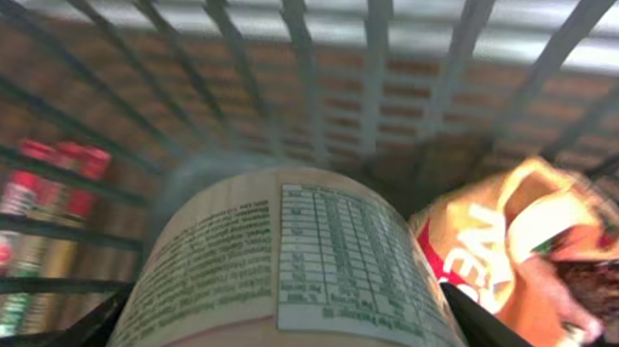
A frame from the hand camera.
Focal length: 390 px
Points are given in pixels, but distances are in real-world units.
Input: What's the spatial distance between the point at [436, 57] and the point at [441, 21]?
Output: 2.3 cm.
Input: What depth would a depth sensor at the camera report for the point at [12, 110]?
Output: 20.9 cm.
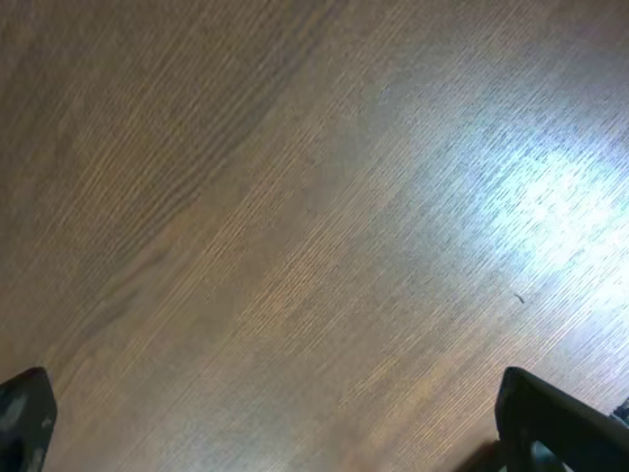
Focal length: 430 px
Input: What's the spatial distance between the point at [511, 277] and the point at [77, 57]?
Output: 32.5 cm.
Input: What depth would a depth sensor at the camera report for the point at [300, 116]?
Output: 26.7 cm.
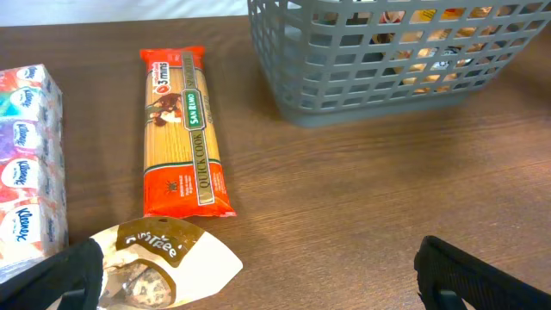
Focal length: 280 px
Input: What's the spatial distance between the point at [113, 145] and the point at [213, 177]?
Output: 15.3 cm.
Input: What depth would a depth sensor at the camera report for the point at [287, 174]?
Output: 34.7 cm.
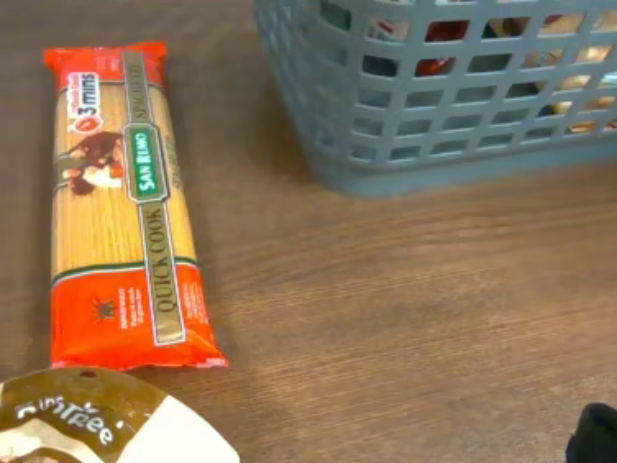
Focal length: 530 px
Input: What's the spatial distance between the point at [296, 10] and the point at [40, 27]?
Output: 32.5 cm.
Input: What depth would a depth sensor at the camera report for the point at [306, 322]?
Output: 32.7 cm.
